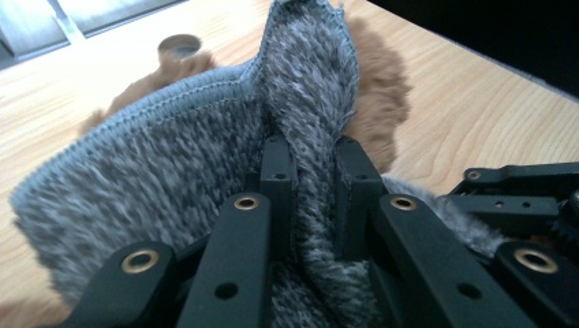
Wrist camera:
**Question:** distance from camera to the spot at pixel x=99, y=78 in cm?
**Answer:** Roughly 31.0cm

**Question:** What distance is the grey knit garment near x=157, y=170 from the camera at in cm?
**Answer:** Roughly 10.2cm

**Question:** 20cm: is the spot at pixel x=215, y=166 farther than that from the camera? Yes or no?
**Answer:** No

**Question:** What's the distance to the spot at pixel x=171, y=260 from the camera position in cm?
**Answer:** Roughly 6.1cm

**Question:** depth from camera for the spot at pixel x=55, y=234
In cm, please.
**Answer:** Roughly 9.6cm

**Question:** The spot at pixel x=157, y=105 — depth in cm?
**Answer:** Roughly 10.3cm

